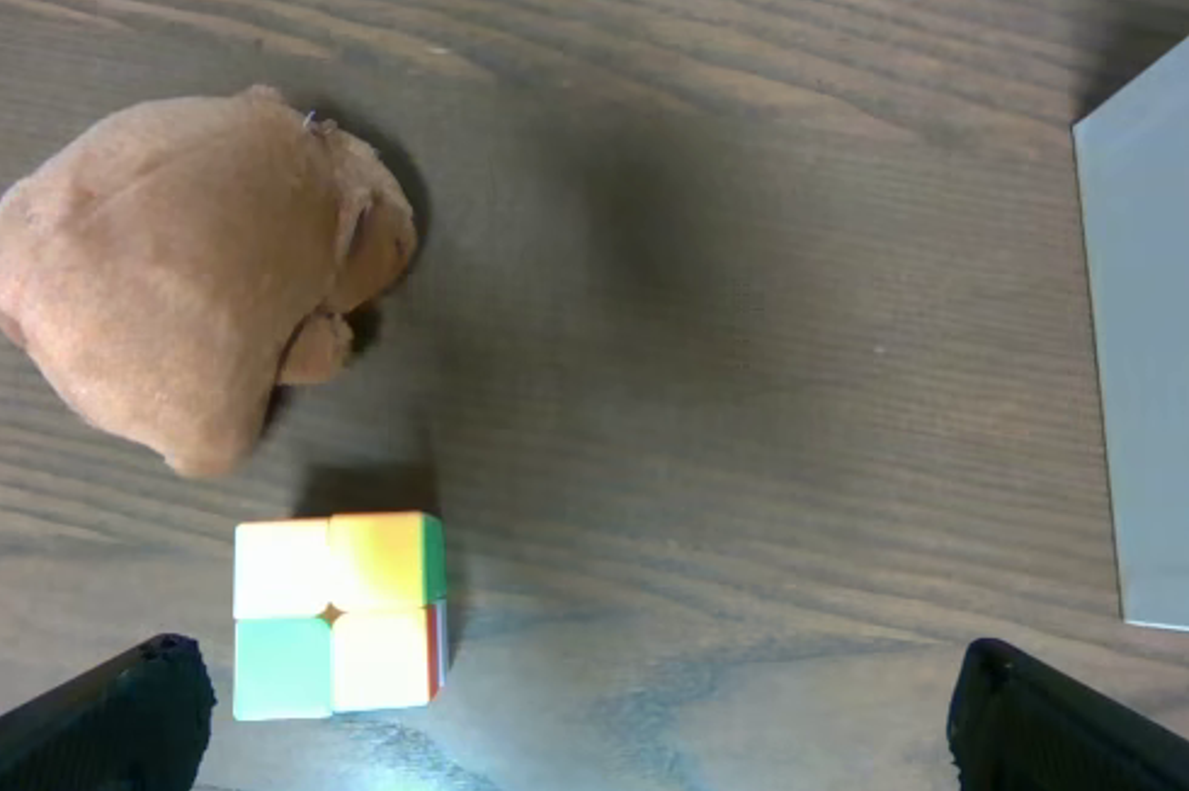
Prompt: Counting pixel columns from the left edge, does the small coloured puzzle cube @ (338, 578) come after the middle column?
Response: no

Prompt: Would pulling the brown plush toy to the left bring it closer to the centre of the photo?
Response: no

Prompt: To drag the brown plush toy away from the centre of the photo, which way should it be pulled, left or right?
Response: left

